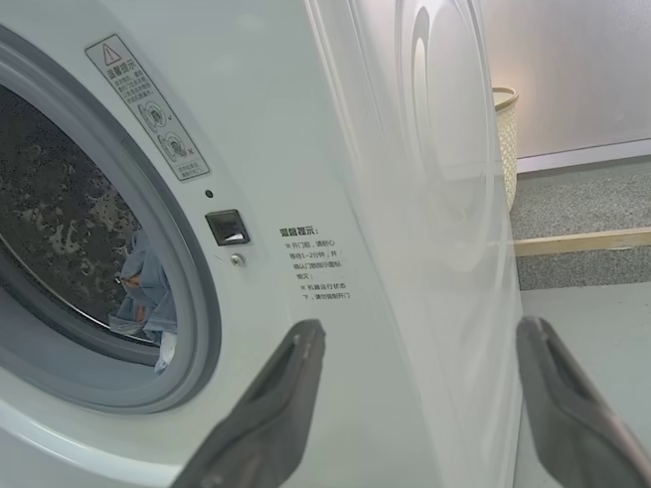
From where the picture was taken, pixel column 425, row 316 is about 333 mm away.
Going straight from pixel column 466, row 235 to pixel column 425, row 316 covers 147 mm.
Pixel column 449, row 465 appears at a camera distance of 361 mm.
